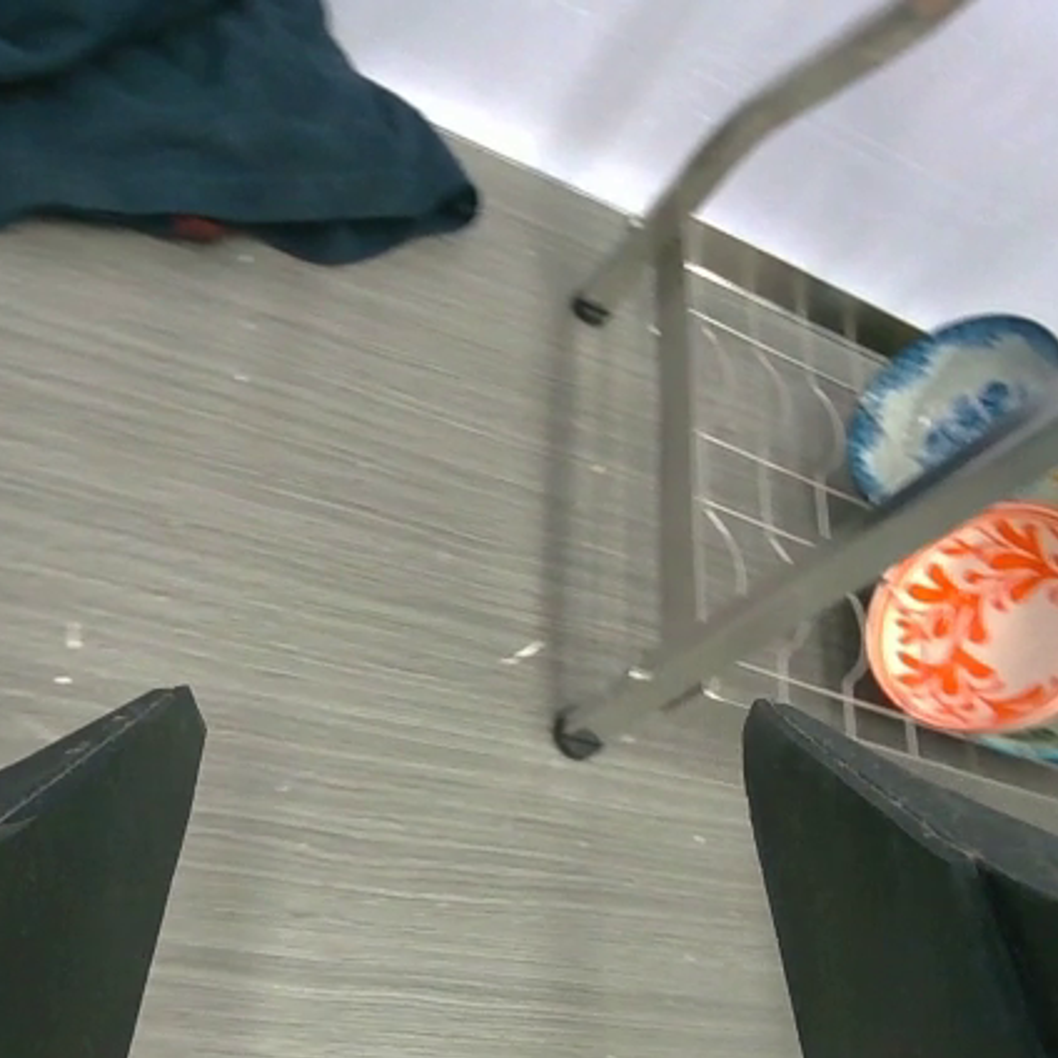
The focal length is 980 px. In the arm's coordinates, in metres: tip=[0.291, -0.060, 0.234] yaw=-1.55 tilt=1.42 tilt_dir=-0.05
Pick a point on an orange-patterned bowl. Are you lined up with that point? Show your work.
Orange-patterned bowl: pixel (996, 625)
Where the gripper would land if lowered vertically: (194, 958)
Offset right in the image: about 0.354 m
Offset up in the image: about 0.176 m
Image right, in the arm's axes = (cos(yaw), sin(yaw)) = (cos(-1.55), sin(-1.55)) = (0.021, -1.000)
Image up, in the arm's axes = (-sin(yaw), cos(yaw)) = (1.000, 0.021)
Move = offset right * image right + offset up * image up = 0.354 * (0.021, -1.000) + 0.176 * (1.000, 0.021) = (0.183, -0.350) m
New position = tip + move = (0.291, -0.060) + (0.183, -0.350) = (0.474, -0.410) m
Distance to move = sqrt(0.183^2 + (-0.350)^2) = 0.395 m
Lined up (within 0.02 m)? 0.395 >= 0.02, so no
